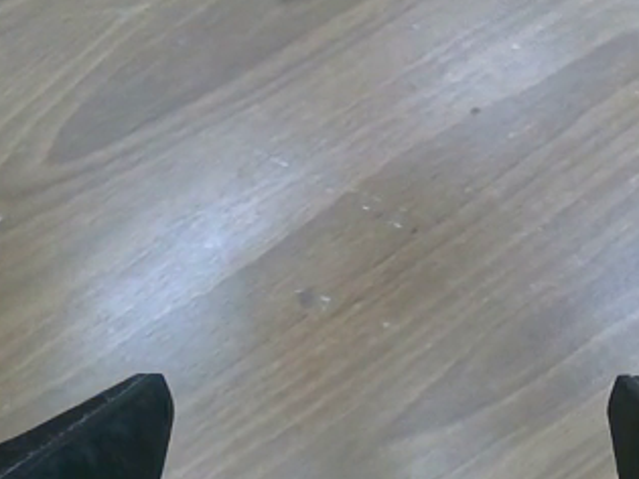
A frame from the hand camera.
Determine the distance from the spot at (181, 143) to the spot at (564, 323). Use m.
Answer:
0.150 m
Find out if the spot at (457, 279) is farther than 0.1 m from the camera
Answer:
yep
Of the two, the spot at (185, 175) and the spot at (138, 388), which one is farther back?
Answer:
the spot at (185, 175)
